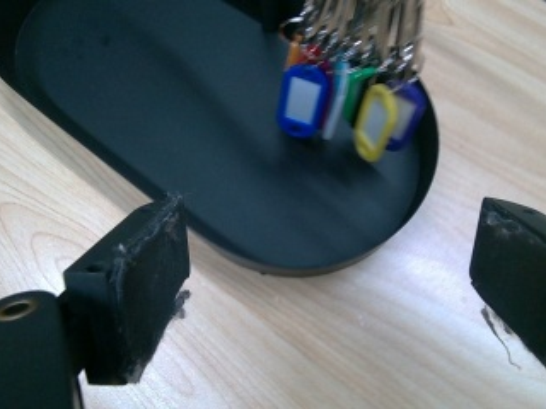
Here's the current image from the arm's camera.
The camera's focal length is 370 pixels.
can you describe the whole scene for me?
a dark tray with rounded ends sits on a light wood-grain surface. a cluster of colorful plastic tags with metal rings is at the top of the view, over the tray. worn black gripper fingers stick in from the left and right sides.
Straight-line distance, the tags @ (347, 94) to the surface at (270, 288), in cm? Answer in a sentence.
The 3D distance between the tags @ (347, 94) and the surface at (270, 288) comes to 11.1 cm.
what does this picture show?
a bunch of colorful plastic tags on metal rings hangs over a dark tray on a light wooden surface, with black gripper fingers at the edges.
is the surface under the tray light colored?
yes, it's light wood
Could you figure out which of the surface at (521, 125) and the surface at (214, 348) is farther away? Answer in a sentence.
Out of the surface at (521, 125) and the surface at (214, 348), the one further from the camera is the surface at (521, 125).
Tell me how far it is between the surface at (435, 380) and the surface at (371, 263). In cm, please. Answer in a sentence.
The direct distance between the surface at (435, 380) and the surface at (371, 263) works out to 6.8 cm.
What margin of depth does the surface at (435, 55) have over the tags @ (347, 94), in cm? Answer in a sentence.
The additional distance from the camera to the surface at (435, 55), beyond the tags @ (347, 94), is 6.3 cm.
